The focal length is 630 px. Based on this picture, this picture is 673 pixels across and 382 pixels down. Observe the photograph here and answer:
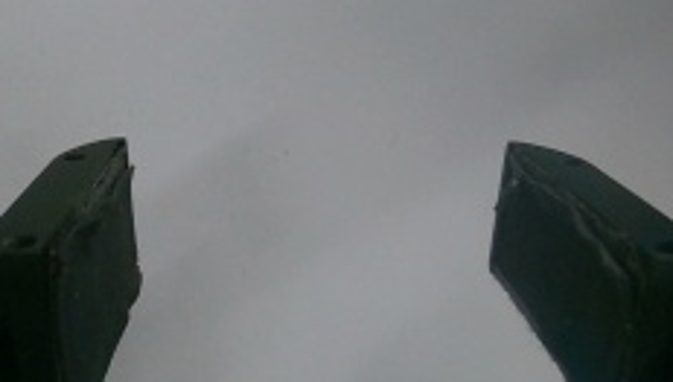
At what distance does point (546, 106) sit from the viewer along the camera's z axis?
24.2 centimetres

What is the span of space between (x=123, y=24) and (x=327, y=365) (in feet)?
0.347

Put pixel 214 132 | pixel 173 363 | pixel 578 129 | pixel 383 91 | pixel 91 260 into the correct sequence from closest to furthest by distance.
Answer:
1. pixel 91 260
2. pixel 173 363
3. pixel 214 132
4. pixel 383 91
5. pixel 578 129

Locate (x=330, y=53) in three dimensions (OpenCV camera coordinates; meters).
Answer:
(-0.002, -0.043, 0.202)

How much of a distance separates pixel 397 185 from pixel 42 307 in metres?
0.134

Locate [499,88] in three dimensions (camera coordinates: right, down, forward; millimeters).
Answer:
(58, -37, 234)

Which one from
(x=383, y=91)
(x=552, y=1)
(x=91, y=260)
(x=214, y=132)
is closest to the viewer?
(x=91, y=260)

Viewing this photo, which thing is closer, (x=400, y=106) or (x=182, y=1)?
(x=182, y=1)

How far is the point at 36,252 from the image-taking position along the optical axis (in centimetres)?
6.7

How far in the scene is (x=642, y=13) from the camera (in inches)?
12.21

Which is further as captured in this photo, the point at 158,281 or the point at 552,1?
the point at 552,1

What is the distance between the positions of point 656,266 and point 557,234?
0.065 ft

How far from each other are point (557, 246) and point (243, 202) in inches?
3.46

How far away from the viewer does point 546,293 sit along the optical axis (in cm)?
10.0

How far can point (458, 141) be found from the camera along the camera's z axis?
21.1 centimetres

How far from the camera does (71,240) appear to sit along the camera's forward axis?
7.2 cm

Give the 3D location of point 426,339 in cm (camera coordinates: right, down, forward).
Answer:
(2.4, 4.0, 17.2)

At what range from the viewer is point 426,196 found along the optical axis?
0.637ft

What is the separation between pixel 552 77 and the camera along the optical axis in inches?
9.94

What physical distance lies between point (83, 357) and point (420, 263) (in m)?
0.119

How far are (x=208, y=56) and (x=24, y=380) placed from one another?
0.124 metres

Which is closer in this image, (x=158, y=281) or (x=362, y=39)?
(x=158, y=281)

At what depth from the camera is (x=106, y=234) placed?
84 mm
